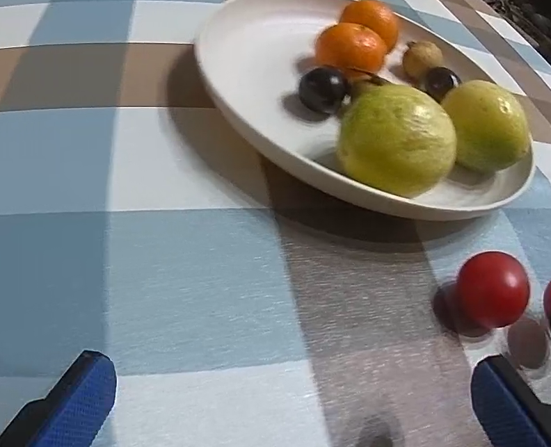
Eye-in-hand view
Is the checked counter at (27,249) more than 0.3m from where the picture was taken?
no
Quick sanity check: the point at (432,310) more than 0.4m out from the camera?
no
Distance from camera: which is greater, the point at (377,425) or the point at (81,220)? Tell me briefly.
The point at (81,220) is the more distant one.
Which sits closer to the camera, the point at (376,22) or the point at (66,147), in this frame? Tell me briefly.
It looks like the point at (66,147) is nearer.
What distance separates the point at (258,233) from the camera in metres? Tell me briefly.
The camera is 0.164m from the point at (258,233).
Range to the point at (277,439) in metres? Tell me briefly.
About 0.118m from the camera.
